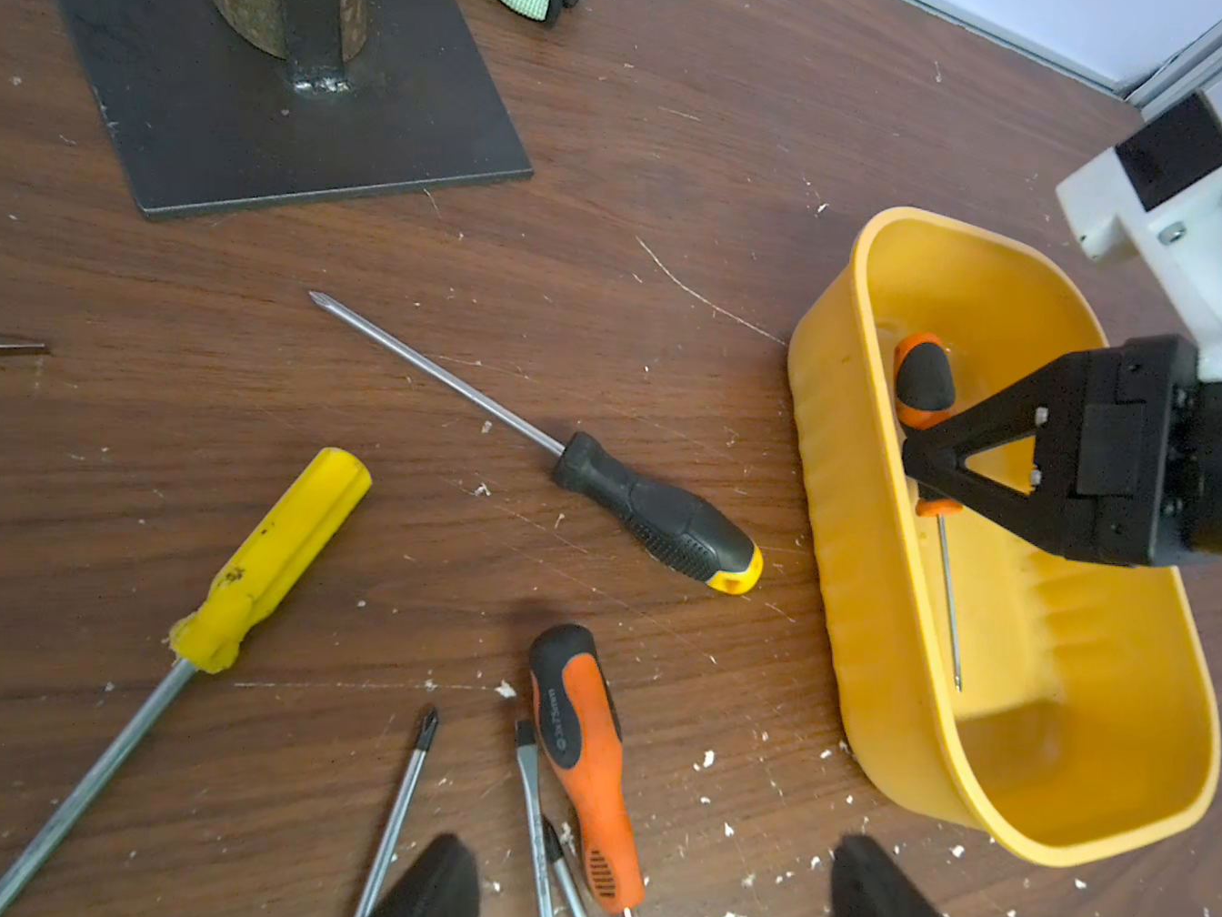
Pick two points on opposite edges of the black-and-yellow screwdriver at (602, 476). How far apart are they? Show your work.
Real size ≈ 17.9 cm
Opposite edges: (346, 306), (757, 580)
Apparent size = √((757 - 346)² + (580 - 306)²) = 494 px
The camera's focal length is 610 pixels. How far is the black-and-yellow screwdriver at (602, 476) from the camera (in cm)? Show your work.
Distance from the camera = focal length · real size / apparent size = 610 · 17.9 / 494 = 22.1 cm
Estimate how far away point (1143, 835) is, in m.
0.22
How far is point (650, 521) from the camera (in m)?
0.23
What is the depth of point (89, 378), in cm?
18.4
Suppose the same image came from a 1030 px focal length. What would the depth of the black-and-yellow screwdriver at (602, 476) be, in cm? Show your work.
Distance from the camera = focal length · real size / apparent size = 1030 · 17.9 / 494 = 37.3 cm
